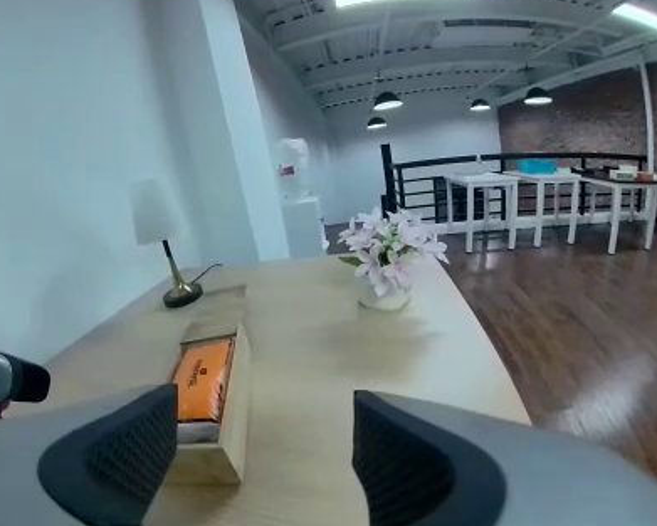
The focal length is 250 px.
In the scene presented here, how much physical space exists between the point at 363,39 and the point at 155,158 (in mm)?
3993

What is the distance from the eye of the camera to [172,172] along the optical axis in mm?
992

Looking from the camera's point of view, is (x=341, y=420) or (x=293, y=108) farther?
(x=293, y=108)

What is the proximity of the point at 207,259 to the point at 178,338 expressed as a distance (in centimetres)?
81.1

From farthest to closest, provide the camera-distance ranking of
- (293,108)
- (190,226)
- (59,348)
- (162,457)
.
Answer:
(293,108) > (190,226) > (59,348) > (162,457)

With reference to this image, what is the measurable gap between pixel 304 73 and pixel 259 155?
3897 millimetres

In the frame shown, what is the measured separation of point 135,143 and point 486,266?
9.102 feet

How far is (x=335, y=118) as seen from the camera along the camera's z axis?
5.021 m

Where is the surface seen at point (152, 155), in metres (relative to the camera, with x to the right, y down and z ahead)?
(-0.732, -0.475, 0.863)

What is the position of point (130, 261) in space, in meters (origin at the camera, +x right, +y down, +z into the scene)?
(-0.710, -0.008, 0.737)

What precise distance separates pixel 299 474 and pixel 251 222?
3.783ft

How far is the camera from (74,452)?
1.12 inches

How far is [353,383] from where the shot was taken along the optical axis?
362 mm

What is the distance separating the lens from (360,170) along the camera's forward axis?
5.325m

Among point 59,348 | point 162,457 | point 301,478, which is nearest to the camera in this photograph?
point 162,457

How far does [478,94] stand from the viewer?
14.375 ft

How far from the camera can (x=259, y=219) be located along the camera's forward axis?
1344 millimetres

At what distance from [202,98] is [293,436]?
1.378 meters

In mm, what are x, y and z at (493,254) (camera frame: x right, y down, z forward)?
(1718, -88, 2522)

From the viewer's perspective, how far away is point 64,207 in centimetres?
48.9

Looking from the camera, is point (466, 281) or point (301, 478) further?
point (466, 281)

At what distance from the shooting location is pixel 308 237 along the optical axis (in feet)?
6.243

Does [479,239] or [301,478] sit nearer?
[301,478]
